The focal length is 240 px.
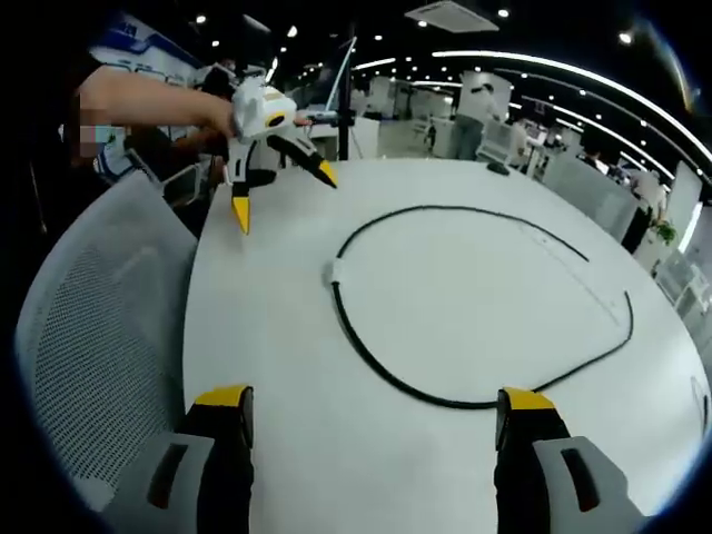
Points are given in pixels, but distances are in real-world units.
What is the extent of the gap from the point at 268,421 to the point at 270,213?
1.071 ft

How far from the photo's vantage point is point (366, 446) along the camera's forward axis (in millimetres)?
136

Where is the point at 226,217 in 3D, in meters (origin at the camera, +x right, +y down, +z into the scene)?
(-0.247, -0.105, 0.360)

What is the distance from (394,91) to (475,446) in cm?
619.5

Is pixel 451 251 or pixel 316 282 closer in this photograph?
pixel 316 282

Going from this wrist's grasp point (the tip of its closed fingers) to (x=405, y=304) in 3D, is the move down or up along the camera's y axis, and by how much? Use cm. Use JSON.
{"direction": "up", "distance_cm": 3.3}

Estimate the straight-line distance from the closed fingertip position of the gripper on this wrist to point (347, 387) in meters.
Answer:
0.055

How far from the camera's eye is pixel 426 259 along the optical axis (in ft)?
0.974

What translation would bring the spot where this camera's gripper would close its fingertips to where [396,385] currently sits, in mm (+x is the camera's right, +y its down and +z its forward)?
(21, 26, 47)

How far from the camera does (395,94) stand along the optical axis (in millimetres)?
4354

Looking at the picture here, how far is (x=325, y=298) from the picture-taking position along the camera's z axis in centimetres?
23.9

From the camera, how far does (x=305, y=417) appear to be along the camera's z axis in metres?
0.149

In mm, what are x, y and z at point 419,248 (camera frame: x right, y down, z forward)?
(75, -37, 314)

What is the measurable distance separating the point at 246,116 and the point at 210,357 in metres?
0.265

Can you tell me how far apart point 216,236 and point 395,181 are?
0.387 m

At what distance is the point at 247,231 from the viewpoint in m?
0.273

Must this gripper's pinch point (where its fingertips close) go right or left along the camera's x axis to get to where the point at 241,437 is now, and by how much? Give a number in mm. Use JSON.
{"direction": "left", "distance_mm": 50}

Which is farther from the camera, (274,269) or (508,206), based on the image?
(508,206)

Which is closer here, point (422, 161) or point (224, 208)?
point (224, 208)

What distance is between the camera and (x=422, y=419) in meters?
0.152

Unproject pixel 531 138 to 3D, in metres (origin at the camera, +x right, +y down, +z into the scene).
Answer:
(2.348, -1.941, 2.273)

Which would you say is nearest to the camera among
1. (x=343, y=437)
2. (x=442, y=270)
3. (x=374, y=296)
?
(x=343, y=437)

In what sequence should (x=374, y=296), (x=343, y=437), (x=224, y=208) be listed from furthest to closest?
(x=224, y=208)
(x=374, y=296)
(x=343, y=437)

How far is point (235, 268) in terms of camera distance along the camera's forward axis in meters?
0.264

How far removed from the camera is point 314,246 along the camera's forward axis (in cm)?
30.4

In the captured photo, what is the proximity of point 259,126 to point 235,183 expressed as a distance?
0.257 feet

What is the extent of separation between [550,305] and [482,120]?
11.395 feet
